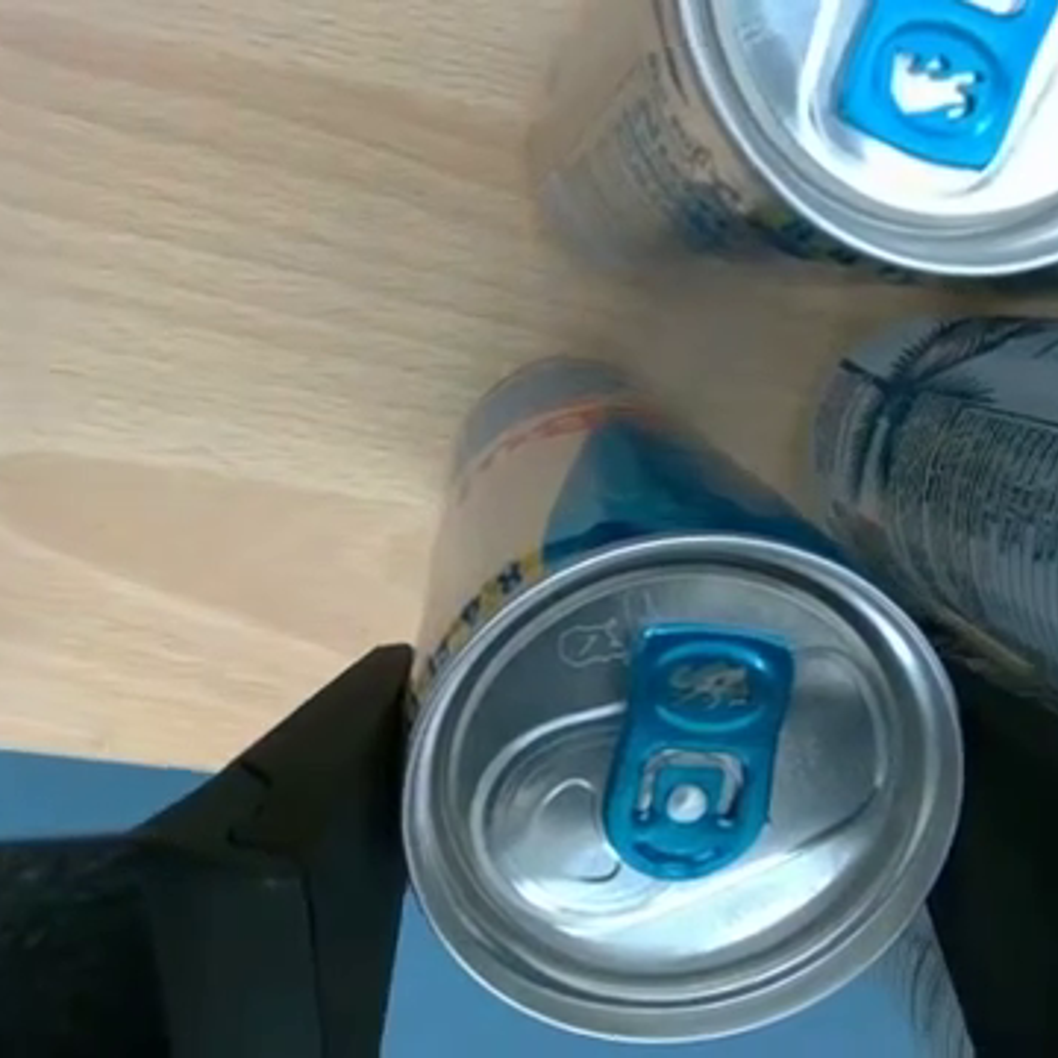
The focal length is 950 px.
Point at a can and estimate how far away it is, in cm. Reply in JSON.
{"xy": [680, 774], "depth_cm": 8.5}
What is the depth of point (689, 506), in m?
0.09
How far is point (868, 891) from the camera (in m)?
0.09
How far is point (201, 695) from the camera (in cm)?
22.6
